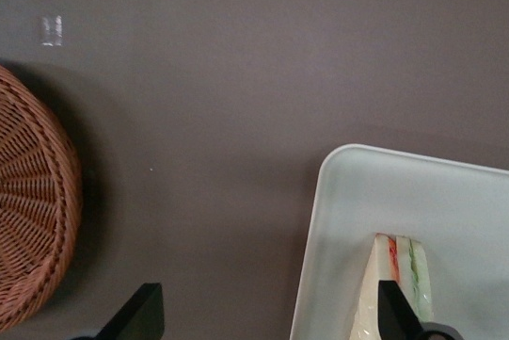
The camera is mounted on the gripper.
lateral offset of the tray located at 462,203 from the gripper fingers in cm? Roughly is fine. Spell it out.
Seventeen centimetres right

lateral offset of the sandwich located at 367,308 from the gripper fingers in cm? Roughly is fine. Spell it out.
Eight centimetres right

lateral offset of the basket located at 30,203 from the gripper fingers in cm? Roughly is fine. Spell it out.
Twenty-six centimetres left

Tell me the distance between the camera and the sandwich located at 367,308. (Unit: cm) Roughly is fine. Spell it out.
Thirty-five centimetres

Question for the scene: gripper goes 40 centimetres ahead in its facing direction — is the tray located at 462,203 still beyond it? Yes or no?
No

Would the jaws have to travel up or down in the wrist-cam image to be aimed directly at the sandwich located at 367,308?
Down

